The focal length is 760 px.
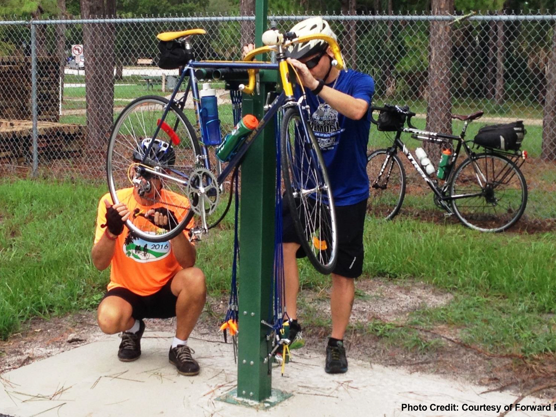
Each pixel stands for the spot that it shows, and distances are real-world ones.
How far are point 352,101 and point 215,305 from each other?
2.16m

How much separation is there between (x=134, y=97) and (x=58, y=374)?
947 centimetres

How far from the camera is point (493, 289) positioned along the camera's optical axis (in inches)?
218

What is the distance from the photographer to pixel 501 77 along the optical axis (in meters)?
22.7

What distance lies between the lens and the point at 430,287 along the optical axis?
18.8 feet

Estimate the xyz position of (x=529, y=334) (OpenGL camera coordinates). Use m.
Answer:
(1.50, -0.75, -4.62)

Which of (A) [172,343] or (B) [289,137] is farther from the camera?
(A) [172,343]

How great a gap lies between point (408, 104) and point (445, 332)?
16159mm

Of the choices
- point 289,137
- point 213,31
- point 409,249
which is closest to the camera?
point 289,137

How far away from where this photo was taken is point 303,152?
3880mm

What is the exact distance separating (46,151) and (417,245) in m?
5.92

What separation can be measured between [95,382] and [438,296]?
2637mm

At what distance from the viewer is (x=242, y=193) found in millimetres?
3752

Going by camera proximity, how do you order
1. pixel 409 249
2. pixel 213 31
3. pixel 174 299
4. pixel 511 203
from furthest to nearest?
pixel 213 31
pixel 511 203
pixel 409 249
pixel 174 299

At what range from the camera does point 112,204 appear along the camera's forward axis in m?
4.08

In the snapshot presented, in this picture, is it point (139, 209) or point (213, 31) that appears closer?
point (139, 209)

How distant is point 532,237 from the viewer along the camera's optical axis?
7.40 m

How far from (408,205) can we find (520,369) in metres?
4.50

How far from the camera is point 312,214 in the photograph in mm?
4060

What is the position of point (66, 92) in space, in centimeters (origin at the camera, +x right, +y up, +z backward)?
(-656, 360, -2349)

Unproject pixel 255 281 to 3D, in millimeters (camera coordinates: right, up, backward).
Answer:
(-112, -358, -3725)

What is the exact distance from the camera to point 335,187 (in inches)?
167

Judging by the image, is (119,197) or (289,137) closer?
(289,137)
